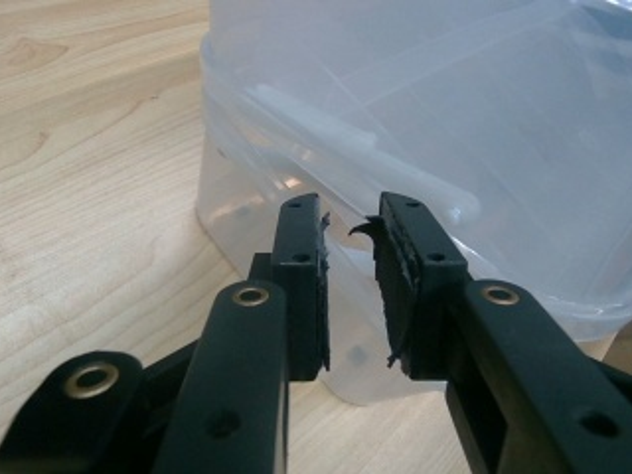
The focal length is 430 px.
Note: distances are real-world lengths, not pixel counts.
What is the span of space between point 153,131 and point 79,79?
0.06 meters

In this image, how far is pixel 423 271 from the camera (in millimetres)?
81

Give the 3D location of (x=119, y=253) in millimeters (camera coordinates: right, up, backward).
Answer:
(-113, -10, -247)

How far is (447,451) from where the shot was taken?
25.6cm

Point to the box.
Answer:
(494, 149)

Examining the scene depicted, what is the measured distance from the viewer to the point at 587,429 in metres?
0.05

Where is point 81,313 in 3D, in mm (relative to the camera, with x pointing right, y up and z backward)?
(-124, -40, -226)

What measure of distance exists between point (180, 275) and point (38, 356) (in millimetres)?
80

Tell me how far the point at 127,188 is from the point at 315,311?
22.1 cm

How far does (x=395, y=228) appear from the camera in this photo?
10.1 centimetres

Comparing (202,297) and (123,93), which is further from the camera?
(123,93)

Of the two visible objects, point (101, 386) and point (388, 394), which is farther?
point (388, 394)

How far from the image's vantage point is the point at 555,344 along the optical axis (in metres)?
0.06

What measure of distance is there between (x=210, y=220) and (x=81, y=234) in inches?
2.84

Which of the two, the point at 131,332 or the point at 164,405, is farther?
the point at 131,332

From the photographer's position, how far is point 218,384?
56 millimetres

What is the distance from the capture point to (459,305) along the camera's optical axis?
7.7cm

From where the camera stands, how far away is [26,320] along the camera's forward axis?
0.22 meters
